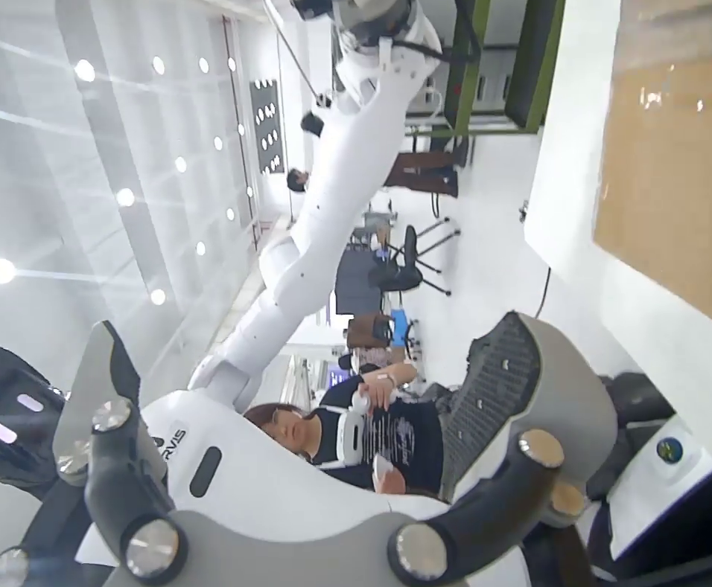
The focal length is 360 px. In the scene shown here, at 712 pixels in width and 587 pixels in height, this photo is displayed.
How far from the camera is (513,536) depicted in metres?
0.06

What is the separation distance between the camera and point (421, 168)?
3.10 metres

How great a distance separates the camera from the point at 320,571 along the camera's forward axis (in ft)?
0.17

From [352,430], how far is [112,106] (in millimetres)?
4935

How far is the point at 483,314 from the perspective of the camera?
8.673 ft

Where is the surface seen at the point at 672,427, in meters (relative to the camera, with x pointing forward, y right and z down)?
(0.668, 0.575, 0.243)

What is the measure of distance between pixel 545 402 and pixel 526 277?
2.19 meters

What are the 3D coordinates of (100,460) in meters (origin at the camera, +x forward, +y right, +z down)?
(0.064, -0.053, 0.035)

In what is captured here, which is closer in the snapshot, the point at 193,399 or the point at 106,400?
the point at 106,400

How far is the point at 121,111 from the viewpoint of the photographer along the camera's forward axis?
4.03 meters

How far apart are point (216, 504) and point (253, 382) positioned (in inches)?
9.77

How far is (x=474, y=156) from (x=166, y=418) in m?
2.98

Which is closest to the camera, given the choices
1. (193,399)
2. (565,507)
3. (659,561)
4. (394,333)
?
(565,507)

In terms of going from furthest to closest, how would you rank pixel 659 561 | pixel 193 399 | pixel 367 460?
pixel 367 460, pixel 659 561, pixel 193 399

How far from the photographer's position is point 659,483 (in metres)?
0.65

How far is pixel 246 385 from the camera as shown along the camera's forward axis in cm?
61.8

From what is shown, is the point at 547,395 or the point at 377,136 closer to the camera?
the point at 547,395

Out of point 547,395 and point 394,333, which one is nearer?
point 547,395

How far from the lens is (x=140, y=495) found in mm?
60

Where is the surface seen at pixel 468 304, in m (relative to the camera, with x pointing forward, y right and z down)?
(2.925, 0.870, 0.099)

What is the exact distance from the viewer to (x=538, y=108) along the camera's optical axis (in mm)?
1681

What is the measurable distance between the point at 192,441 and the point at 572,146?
669mm

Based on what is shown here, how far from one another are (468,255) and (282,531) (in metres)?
2.80
